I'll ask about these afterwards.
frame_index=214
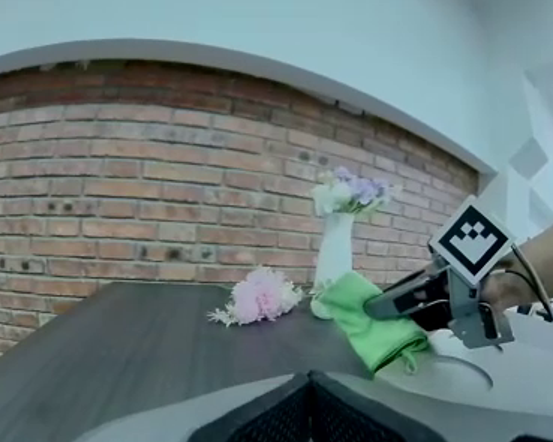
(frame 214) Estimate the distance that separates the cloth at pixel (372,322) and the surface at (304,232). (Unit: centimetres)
~50.4 centimetres
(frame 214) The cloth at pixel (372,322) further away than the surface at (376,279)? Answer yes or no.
No
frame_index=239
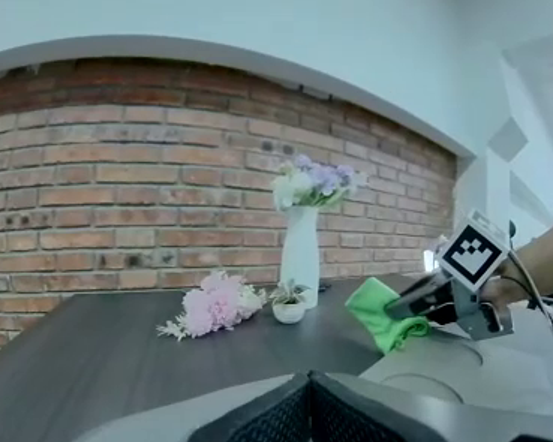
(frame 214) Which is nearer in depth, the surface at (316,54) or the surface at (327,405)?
The surface at (327,405)
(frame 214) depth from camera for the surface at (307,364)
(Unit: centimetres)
~26.3 centimetres
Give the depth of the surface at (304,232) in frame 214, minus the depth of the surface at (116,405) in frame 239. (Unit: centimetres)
59.3 centimetres
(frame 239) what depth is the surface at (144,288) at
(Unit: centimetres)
~59.1 centimetres
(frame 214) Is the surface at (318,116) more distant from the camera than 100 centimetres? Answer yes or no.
No
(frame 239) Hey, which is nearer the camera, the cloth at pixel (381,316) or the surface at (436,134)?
The cloth at pixel (381,316)
